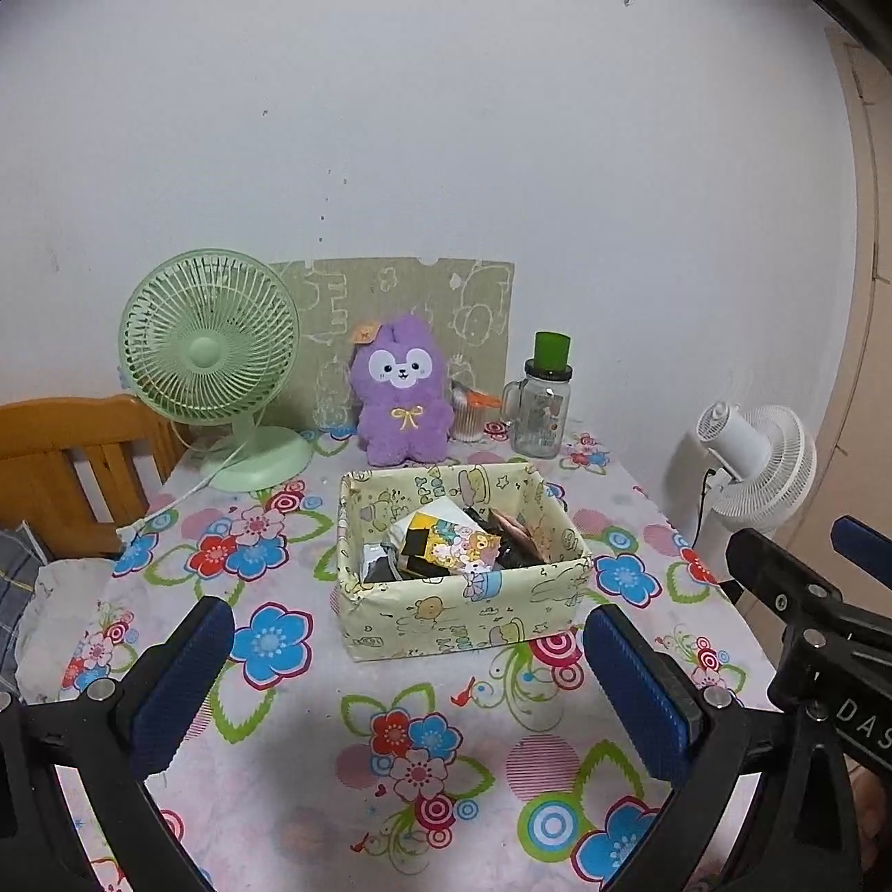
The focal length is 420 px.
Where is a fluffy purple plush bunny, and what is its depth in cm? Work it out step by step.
Location: (407, 416)
Opposite edges: (359, 397), (444, 385)
Apparent size = √((444 - 359)² + (397 - 385)²) = 86 px
Real size ≈ 12.4 cm
Distance from the camera = focal length · real size / apparent size = 420 · 12.4 / 86 = 60.6 cm
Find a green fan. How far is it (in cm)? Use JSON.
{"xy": [208, 329], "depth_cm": 39.3}
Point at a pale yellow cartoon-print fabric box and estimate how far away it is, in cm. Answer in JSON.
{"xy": [418, 617], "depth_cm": 29.4}
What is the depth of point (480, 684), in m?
0.316
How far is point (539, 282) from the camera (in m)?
0.617
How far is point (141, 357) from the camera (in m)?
0.399
